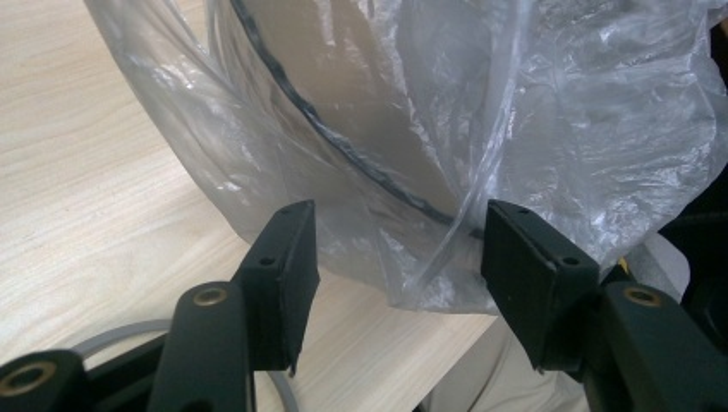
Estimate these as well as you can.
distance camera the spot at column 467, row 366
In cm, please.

45.6

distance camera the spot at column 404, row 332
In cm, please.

36.1

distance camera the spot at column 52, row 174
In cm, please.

28.2

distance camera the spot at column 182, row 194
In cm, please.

31.4

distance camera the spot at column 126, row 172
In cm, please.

30.2

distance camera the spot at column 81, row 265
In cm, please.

27.5

